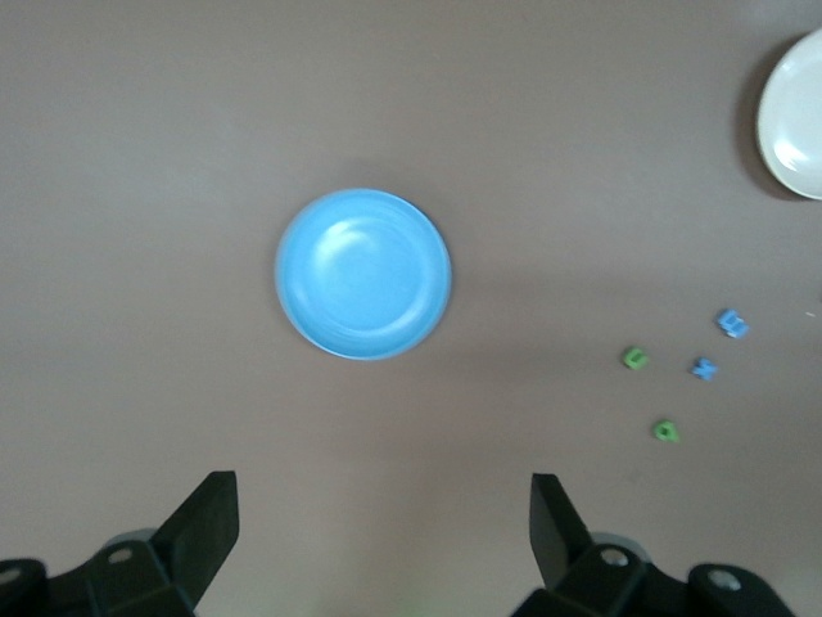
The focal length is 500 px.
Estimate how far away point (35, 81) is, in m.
0.55
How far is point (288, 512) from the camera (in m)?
0.66
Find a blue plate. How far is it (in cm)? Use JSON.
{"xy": [364, 266], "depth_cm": 60.4}
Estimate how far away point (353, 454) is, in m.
0.65
